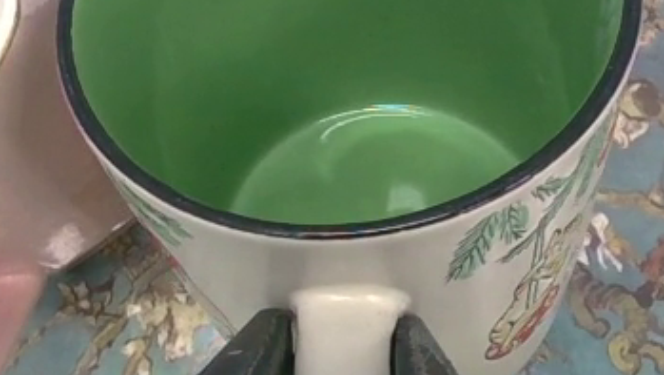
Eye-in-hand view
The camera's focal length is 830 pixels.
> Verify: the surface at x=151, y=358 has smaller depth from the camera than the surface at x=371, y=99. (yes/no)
No
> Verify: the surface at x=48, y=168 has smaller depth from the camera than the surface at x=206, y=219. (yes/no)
No
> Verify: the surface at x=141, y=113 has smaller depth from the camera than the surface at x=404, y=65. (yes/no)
Yes
